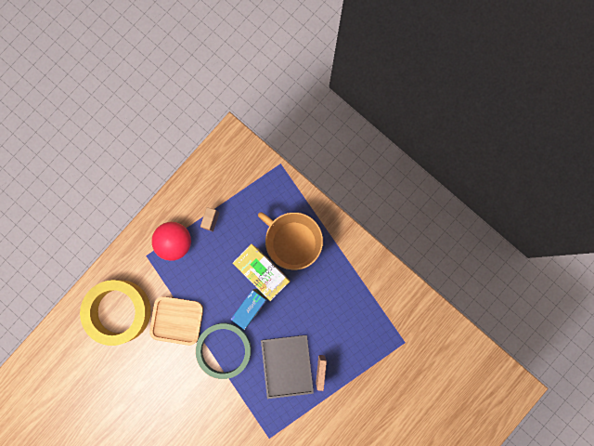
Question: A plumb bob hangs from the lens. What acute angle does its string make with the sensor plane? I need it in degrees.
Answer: Approx. 86 deg

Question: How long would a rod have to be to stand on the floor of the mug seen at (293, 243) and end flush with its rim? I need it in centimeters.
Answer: Approx. 8.7 cm

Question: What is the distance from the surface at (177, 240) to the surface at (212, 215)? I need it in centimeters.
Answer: Approx. 7.1 cm

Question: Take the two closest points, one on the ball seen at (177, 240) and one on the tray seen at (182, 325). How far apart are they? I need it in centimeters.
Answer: Approx. 6.4 cm

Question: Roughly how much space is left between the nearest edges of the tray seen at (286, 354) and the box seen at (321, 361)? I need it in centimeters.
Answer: Approx. 0.6 cm

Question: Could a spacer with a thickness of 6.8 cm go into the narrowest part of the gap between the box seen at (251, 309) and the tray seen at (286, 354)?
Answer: Nope

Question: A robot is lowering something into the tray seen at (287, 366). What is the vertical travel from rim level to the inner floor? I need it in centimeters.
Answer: Approx. 0.8 cm

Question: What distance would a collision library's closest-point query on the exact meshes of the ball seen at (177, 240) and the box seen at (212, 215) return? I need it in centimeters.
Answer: Approx. 2.4 cm

